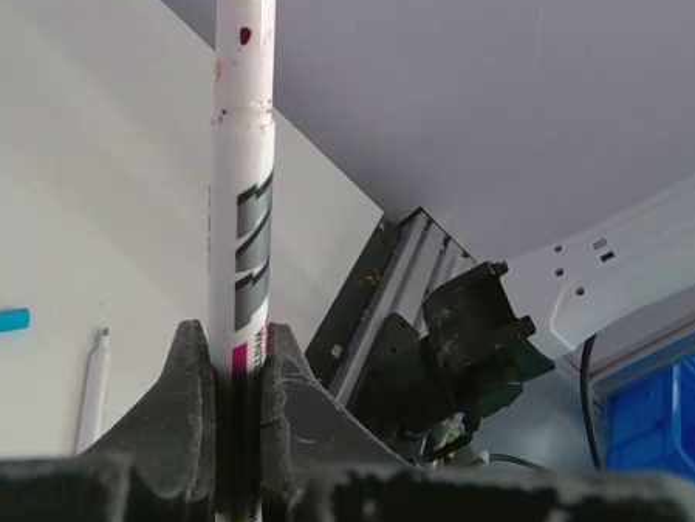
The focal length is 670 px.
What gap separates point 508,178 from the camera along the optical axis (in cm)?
76.9

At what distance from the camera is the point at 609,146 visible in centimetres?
73.4

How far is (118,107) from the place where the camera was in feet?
1.807

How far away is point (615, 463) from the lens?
744mm

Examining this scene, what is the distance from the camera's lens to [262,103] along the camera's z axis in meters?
0.097

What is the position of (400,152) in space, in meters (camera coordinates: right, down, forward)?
(0.056, -0.124, 0.773)

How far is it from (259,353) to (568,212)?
0.716 meters

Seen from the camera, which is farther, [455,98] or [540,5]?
[455,98]

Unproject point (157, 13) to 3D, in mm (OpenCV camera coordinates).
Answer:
(-203, -265, 685)

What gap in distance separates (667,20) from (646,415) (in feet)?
1.331

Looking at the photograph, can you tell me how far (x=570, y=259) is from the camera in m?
0.455

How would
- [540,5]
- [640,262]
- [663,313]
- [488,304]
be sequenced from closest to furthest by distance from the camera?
[640,262]
[488,304]
[540,5]
[663,313]

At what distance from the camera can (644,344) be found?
812 millimetres

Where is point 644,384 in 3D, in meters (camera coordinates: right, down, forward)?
(0.335, 0.142, 0.814)

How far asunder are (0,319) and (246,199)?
0.322 m

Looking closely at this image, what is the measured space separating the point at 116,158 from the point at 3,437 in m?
0.255

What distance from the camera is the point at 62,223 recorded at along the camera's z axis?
43.9 centimetres

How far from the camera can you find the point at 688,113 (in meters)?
0.706

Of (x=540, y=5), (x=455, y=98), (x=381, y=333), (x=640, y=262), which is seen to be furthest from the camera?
(x=455, y=98)

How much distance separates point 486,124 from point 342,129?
0.156 meters

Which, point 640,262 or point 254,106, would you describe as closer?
point 254,106

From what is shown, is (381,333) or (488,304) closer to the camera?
(488,304)

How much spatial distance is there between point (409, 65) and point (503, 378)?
1.267ft
